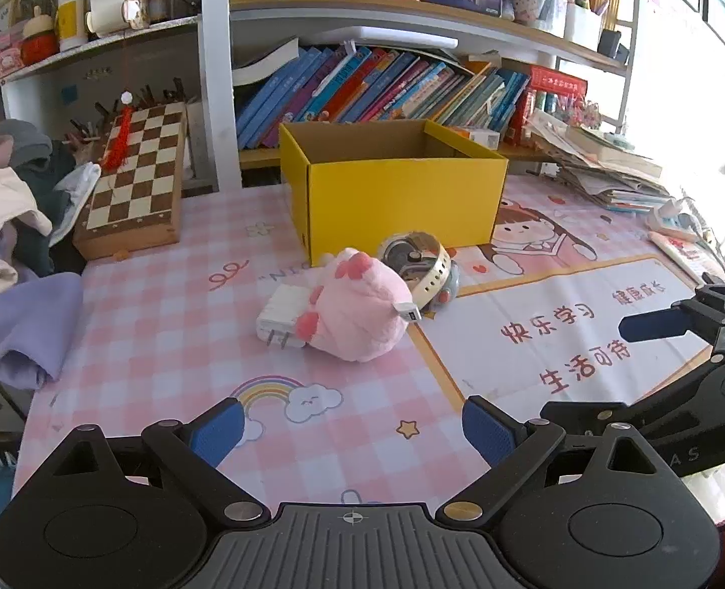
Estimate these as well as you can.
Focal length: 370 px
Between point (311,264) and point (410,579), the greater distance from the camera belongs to point (311,264).
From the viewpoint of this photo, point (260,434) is 24.6cm away.
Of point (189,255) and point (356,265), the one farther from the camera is point (189,255).
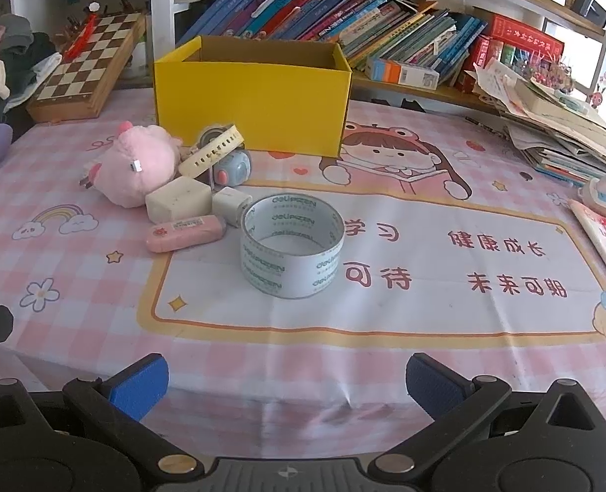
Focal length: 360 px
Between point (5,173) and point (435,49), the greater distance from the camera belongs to point (435,49).
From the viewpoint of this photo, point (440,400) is 10.5cm away.
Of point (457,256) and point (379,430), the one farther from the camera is point (457,256).
